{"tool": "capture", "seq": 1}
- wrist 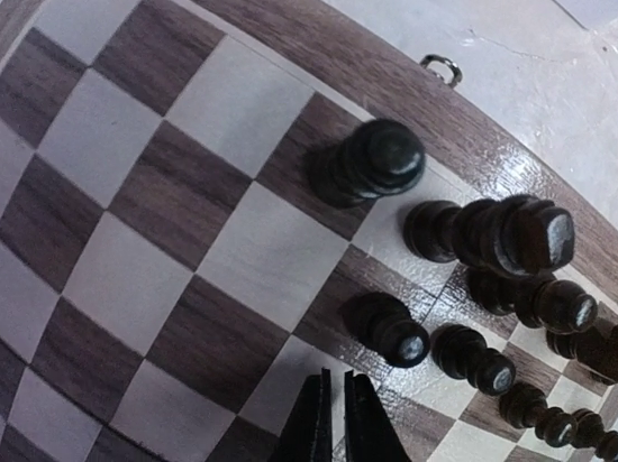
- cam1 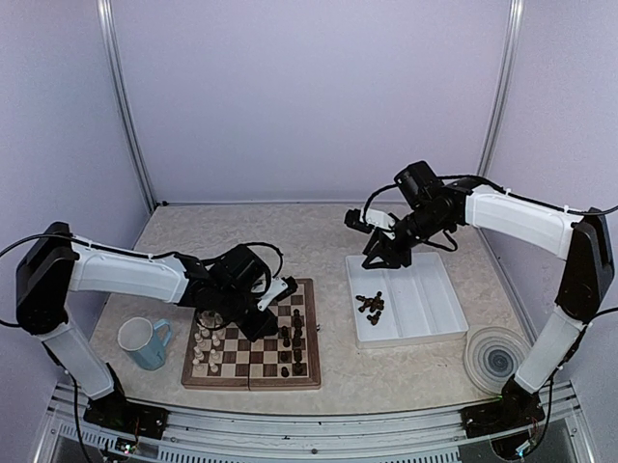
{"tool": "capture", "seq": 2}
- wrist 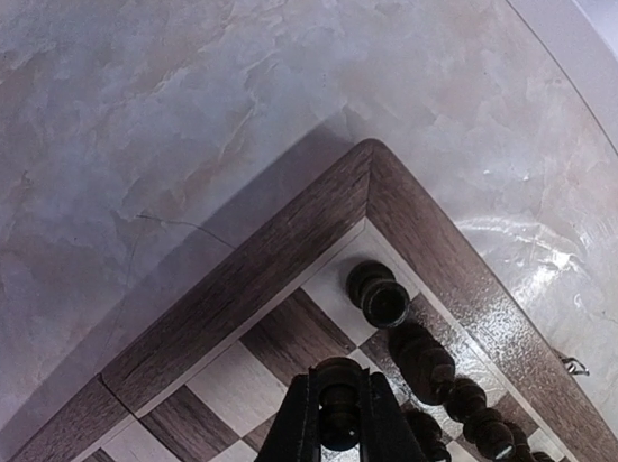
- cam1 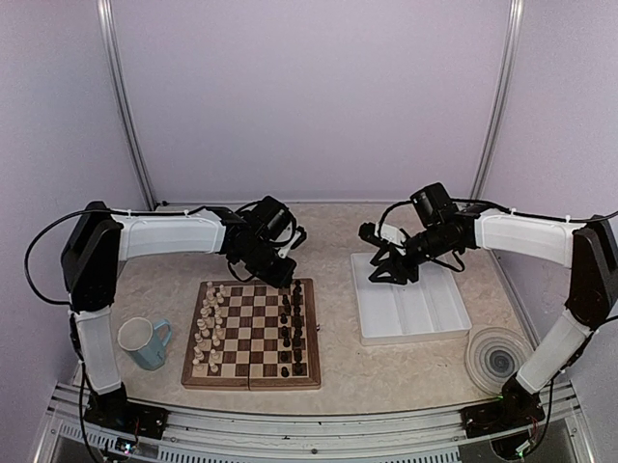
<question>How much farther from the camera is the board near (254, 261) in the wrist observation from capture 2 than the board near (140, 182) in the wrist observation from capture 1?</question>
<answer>3.4 cm</answer>
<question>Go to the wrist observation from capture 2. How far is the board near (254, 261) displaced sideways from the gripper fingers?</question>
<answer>2.8 cm to the left</answer>
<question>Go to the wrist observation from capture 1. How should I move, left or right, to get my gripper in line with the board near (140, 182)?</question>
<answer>left</answer>
